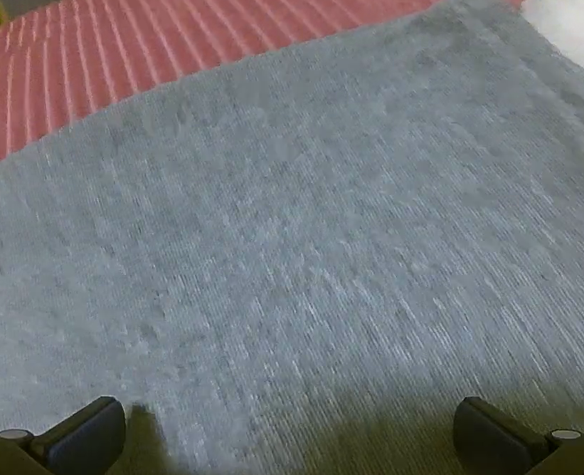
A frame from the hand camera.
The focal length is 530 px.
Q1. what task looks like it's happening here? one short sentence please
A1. the gripper seems to be handling or smoothing out a piece of cloth.

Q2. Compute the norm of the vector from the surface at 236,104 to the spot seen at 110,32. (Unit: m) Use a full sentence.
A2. The surface at 236,104 and the spot seen at 110,32 sit about 0.136 m from each other.

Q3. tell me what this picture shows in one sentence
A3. a close-up of grey fabric spread over a reddish ribbed surface, with two dark gripper fingers at the bottom corners and a bit of something white at the top right.

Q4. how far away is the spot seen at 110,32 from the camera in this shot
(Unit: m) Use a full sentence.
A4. The spot seen at 110,32 appears at a camera distance of 0.304 m.

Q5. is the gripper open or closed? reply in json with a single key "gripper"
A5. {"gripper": "open"}

